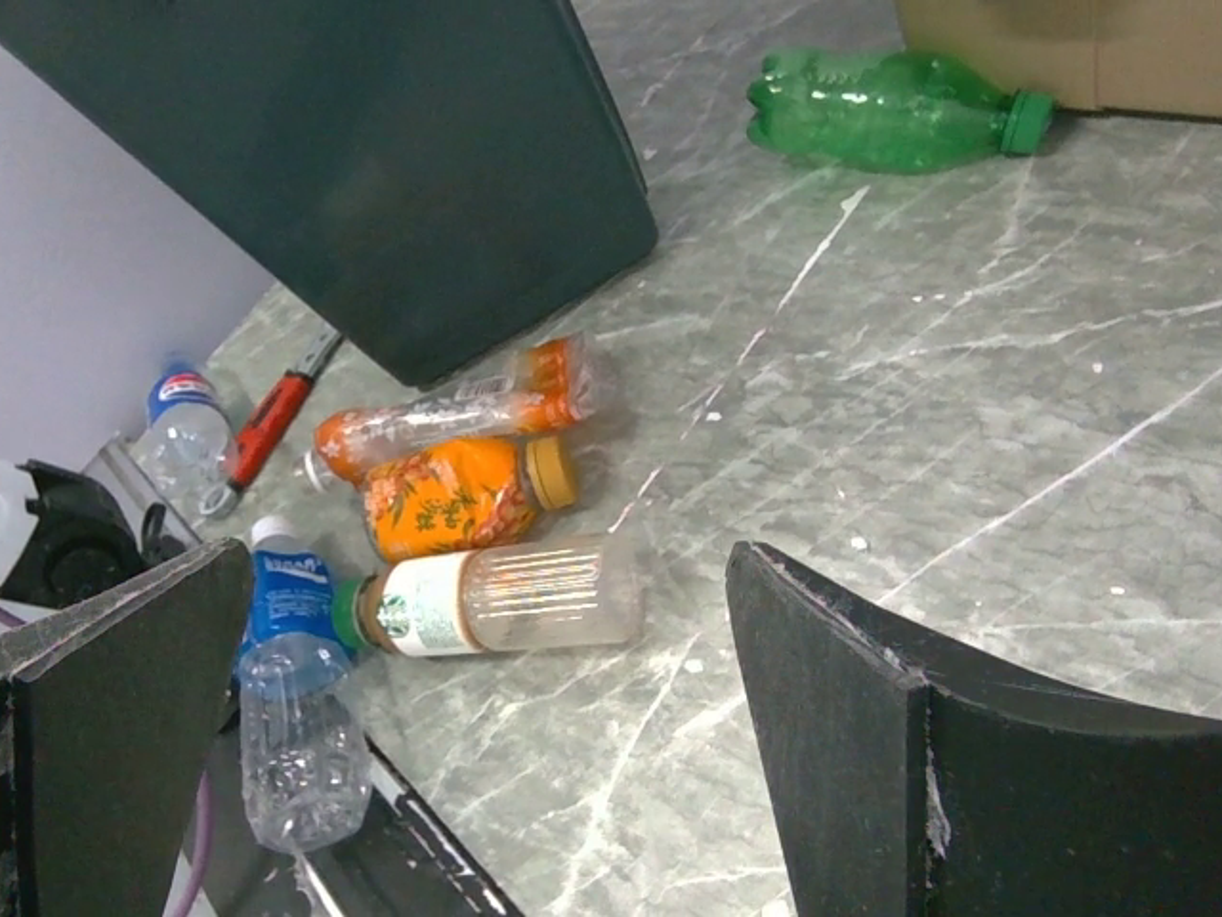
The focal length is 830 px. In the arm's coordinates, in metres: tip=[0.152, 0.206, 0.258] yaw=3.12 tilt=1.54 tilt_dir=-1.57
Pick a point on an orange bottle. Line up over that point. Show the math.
Orange bottle: at (457, 497)
Where the gripper would land: (828, 846)
Offset right in the picture ≈ -0.148 m
Offset up in the picture ≈ 0.185 m
Picture right, in the arm's axes = (cos(yaw), sin(yaw)) = (cos(3.12), sin(3.12)) = (-1.000, 0.022)
Picture up, in the arm's axes = (-sin(yaw), cos(yaw)) = (-0.022, -1.000)
Move = offset right × picture right + offset up × picture up = -0.148 × (-1.000, 0.022) + 0.185 × (-0.022, -1.000) = (0.144, -0.188) m
Target = tip + move = (0.152, 0.206) + (0.144, -0.188) = (0.296, 0.018) m
Distance to move = √(0.144² + (-0.188)²) = 0.237 m
Lined up before moving (within 0.02 m)? 0.237 ≥ 0.02, so no
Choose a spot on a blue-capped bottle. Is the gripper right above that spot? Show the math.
Blue-capped bottle: at (306, 755)
Where the gripper would land: (828, 846)
Offset right in the picture ≈ -0.227 m
Offset up in the picture ≈ 0.056 m
Picture right, in the arm's axes = (cos(yaw), sin(yaw)) = (cos(3.12), sin(3.12)) = (-1.000, 0.022)
Picture up, in the arm's axes = (-sin(yaw), cos(yaw)) = (-0.022, -1.000)
Move = offset right × picture right + offset up × picture up = -0.227 × (-1.000, 0.022) + 0.056 × (-0.022, -1.000) = (0.226, -0.061) m
Target = tip + move = (0.152, 0.206) + (0.226, -0.061) = (0.378, 0.145) m
Distance to move = √(0.226² + (-0.061)²) = 0.234 m
Lined up (within 0.02 m)? 0.234 ≥ 0.02, so no
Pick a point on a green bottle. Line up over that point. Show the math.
Green bottle: at (879, 113)
Where the gripper would land: (828, 846)
Offset right in the picture ≈ 0.120 m
Offset up in the picture ≈ 0.362 m
Picture right, in the arm's axes = (cos(yaw), sin(yaw)) = (cos(3.12), sin(3.12)) = (-1.000, 0.022)
Picture up, in the arm's axes = (-sin(yaw), cos(yaw)) = (-0.022, -1.000)
Move = offset right × picture right + offset up × picture up = 0.120 × (-1.000, 0.022) + 0.362 × (-0.022, -1.000) = (-0.128, -0.359) m
Target = tip + move = (0.152, 0.206) + (-0.128, -0.359) = (0.024, -0.153) m
Distance to move = √((-0.128)² + (-0.359)²) = 0.381 m
Lined up before moving (within 0.02 m)? 0.381 ≥ 0.02, so no
